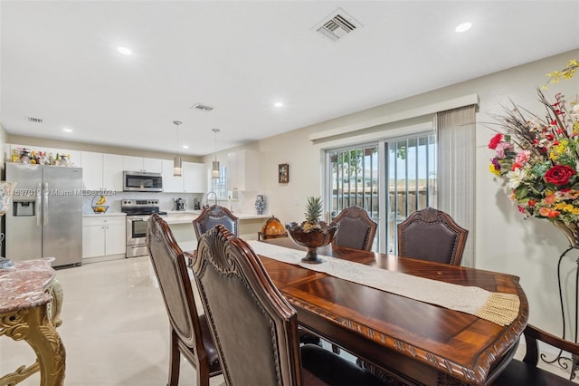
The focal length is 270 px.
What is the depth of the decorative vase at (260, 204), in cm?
503.1
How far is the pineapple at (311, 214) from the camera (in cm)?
169.1
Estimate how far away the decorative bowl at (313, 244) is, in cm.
166.3
